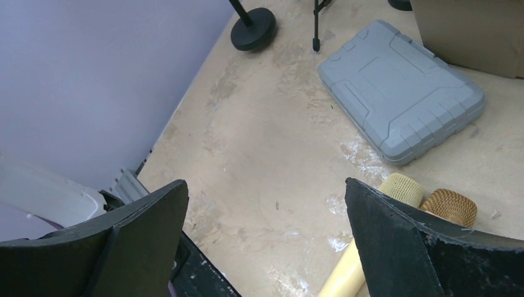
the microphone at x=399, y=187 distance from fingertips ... 197 mm
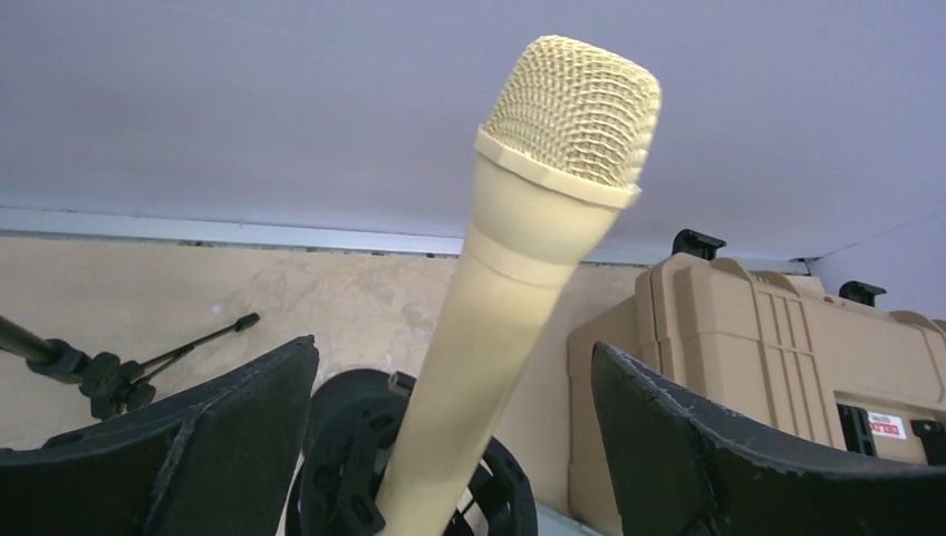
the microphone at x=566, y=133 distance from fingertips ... 72 mm
